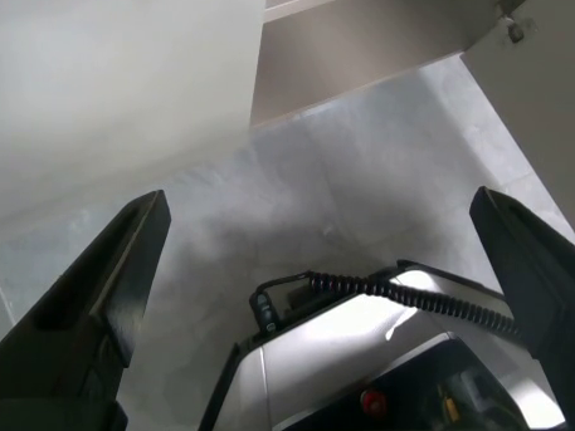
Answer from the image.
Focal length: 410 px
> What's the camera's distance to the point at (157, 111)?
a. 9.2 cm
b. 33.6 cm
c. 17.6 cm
b
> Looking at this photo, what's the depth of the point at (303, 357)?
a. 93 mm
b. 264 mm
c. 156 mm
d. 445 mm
d
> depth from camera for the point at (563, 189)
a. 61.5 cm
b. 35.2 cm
a
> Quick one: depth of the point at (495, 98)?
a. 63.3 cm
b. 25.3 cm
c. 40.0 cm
a
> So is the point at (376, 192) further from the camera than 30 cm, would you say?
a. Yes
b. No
a
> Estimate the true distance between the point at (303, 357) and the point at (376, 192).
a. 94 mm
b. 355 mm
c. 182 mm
b
